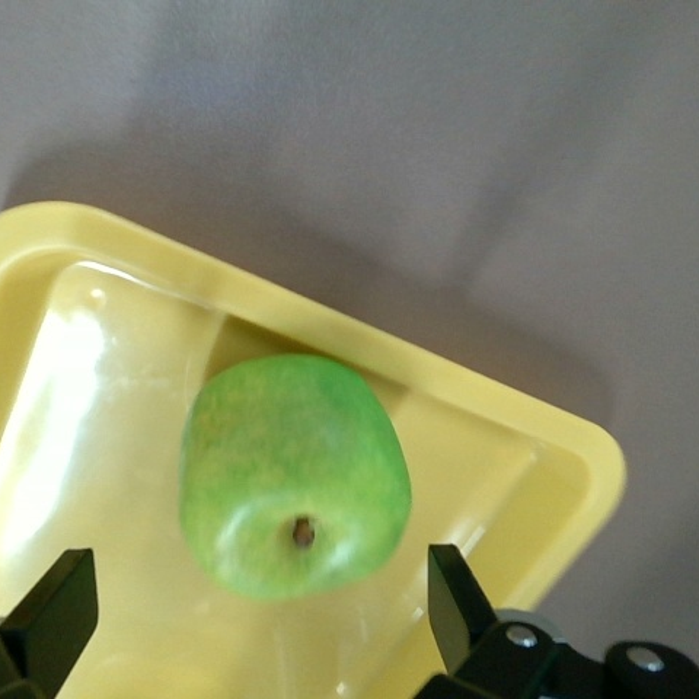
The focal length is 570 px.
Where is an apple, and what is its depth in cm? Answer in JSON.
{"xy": [294, 481], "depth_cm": 16.7}
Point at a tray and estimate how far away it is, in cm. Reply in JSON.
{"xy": [82, 328], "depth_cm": 20.3}
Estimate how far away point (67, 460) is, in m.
0.23
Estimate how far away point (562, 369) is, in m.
0.24
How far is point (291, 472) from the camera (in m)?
0.17
